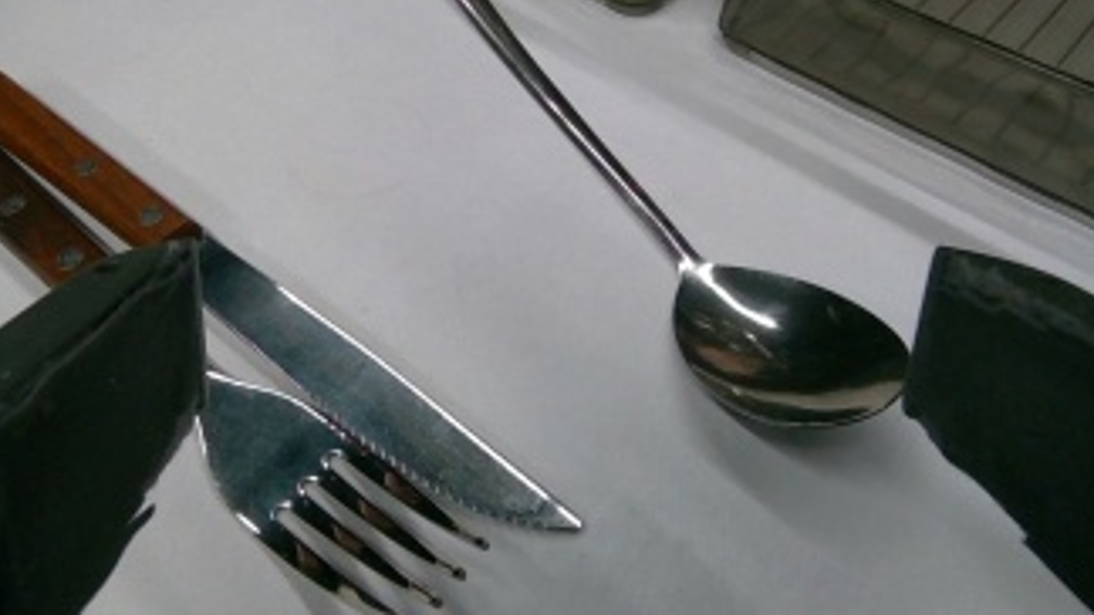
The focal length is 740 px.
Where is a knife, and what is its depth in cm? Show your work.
Pixel: (362, 393)
Edge pixels: (243, 337), (280, 289)
Size in the image = sqrt((280 - 243)^2 + (337 - 289)^2) = 61 px
True size: about 1.3 cm
Depth = focal length * true size / size in the image = 740 * 1.3 / 61 = 15.8 cm
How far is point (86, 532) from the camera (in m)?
0.06
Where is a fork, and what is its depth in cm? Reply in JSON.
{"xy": [292, 471], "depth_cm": 13.7}
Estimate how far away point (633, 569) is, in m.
0.12
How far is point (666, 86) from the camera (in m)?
0.21
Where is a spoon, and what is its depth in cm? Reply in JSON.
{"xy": [795, 356], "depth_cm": 13.9}
